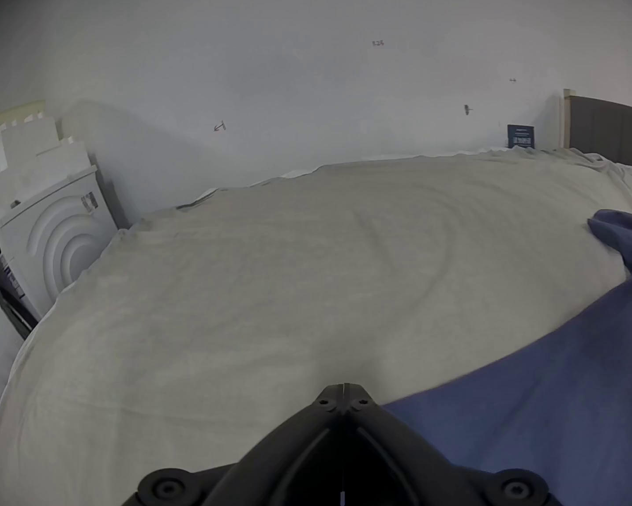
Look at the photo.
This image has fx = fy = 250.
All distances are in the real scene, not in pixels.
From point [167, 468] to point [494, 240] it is 41.3 cm.
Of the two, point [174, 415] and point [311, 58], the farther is point [311, 58].
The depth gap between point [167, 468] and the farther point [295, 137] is 76.8 cm.
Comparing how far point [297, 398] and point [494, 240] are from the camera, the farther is point [494, 240].
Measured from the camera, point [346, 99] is 81.2 cm away.
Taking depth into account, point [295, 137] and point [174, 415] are 91.5 cm apart.
